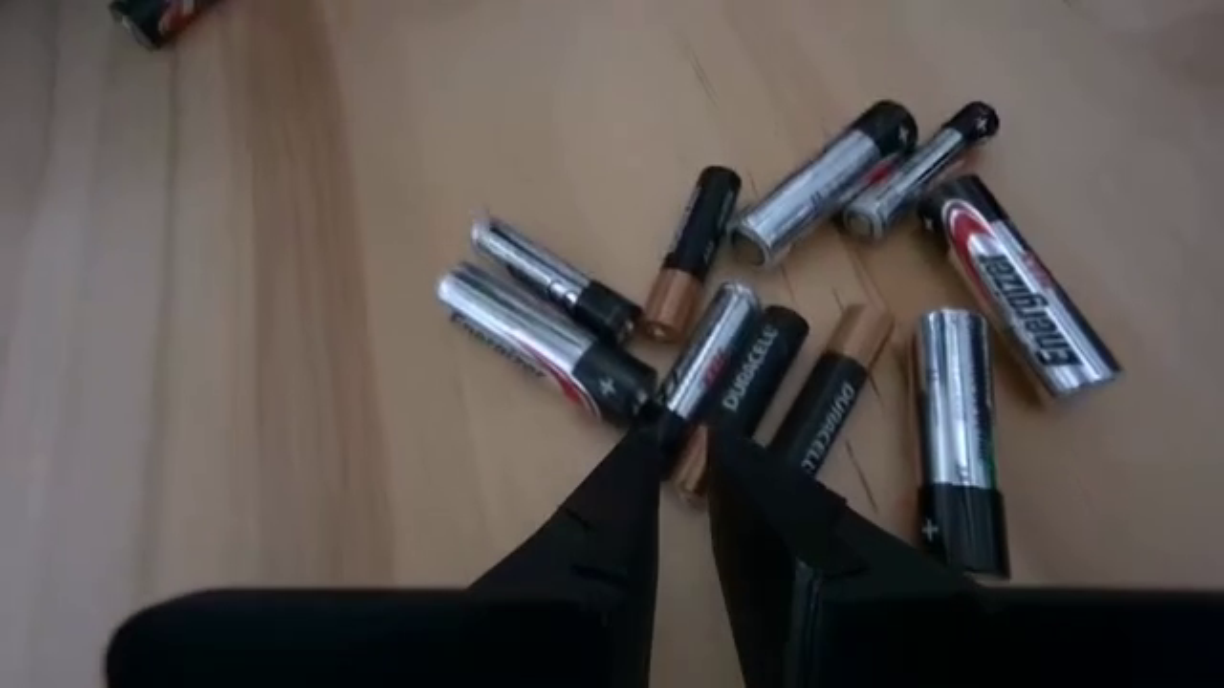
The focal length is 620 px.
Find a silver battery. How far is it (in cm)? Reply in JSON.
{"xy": [953, 394], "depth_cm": 11.1}
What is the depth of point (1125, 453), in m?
0.115
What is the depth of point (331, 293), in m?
0.147
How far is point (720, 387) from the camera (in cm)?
12.0
